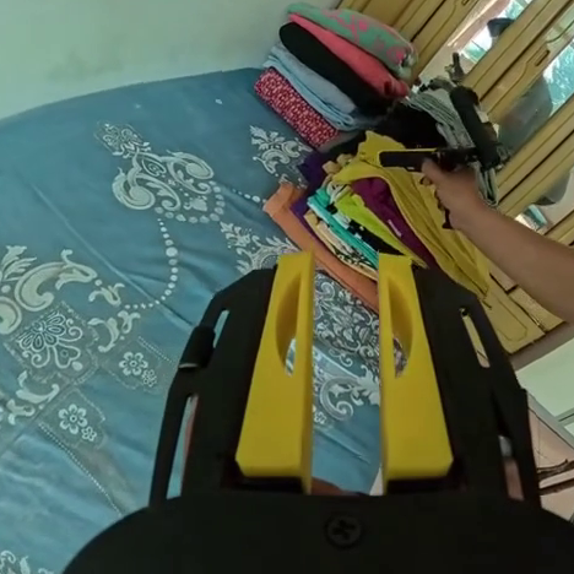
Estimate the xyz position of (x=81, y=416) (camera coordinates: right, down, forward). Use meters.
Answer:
(-0.306, 0.188, 0.446)

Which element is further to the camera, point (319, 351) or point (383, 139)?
point (383, 139)

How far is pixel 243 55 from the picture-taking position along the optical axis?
1199mm

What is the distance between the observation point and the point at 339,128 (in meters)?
1.107

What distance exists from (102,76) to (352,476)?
1.137m

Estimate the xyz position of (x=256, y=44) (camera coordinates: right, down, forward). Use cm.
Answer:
(-15.4, -96.9, 119.3)

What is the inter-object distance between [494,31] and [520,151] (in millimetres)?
584

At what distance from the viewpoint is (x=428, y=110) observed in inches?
37.41

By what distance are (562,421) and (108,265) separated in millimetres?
2636

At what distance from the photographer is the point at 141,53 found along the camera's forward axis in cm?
83.0

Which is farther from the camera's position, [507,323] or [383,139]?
[507,323]

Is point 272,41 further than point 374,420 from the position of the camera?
Yes

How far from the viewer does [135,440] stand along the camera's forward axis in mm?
464

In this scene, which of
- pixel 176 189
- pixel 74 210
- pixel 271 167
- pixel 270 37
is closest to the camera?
pixel 74 210

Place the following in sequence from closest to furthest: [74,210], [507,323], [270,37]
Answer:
[74,210] → [270,37] → [507,323]

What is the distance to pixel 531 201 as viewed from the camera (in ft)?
4.532

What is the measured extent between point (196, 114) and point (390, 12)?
1.038 meters

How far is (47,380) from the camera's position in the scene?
44.6 centimetres

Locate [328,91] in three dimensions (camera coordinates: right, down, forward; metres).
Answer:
(0.125, -0.676, 1.074)

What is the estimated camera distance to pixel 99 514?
381 mm

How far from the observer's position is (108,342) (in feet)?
1.728

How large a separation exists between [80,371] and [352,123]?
1.078 metres

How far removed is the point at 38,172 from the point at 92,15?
15.85 inches
